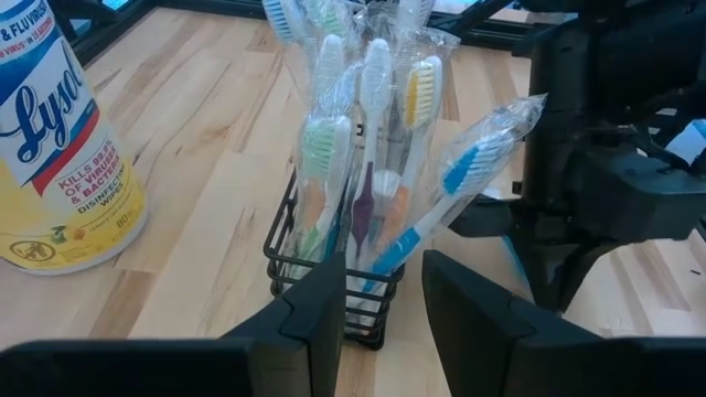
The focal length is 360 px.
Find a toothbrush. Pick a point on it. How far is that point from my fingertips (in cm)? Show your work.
Where the fingertips would meet: pixel (388, 264), depth ≈ 11.0 cm
Toothbrush: pixel (376, 76), depth ≈ 15.2 cm
Forward = object depth - fingertip depth = 15.2 - 11.0 = 4.2 cm
Right of the fingertips ≈ -0.1 cm
Down from the fingertips ≈ -7.3 cm
Straight-line distance = √(forward² + right² + down²) = √(4.2² + (-0.1)² + (-7.3)²) = 8.4 cm
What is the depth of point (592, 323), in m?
0.28
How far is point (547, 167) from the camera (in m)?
0.21
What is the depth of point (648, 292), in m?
0.31
